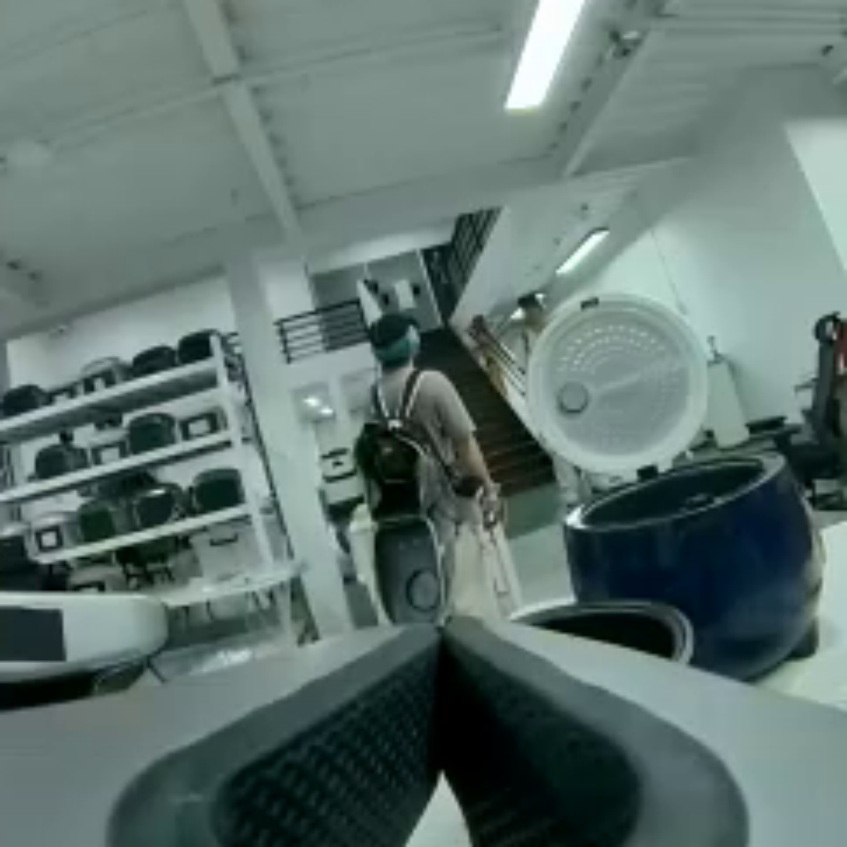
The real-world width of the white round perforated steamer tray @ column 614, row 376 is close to 26.2 cm.
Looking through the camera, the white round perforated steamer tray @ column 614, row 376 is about 76.4 cm away.
